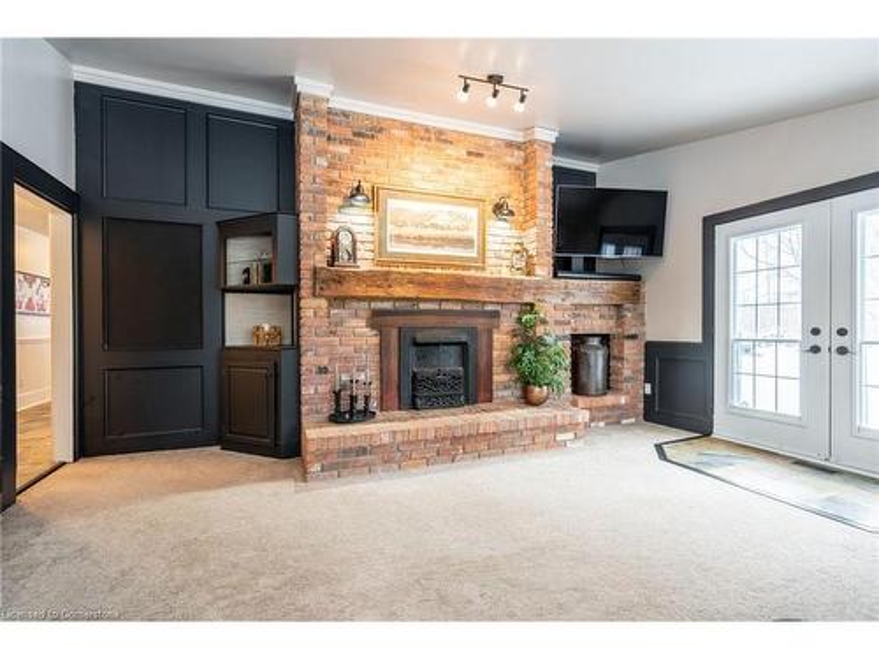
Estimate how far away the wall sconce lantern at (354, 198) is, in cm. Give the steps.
Edges: (358, 180), (357, 214)
Real size ≈ 29.9 cm
Apparent size = √((358 - 357)² + (214 - 180)²) = 34 px
Focal length ≈ 470 px
Depth = focal length · real size / apparent size = 470 · 29.9 / 34 = 413.3 cm
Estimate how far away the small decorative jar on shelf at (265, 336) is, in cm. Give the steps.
Edges: (252, 335), (282, 335)
Real size ≈ 26.3 cm
Apparent size = 282 - 252 = 30 px
Depth = focal length · real size / apparent size = 470 · 26.3 / 30 = 412.0 cm
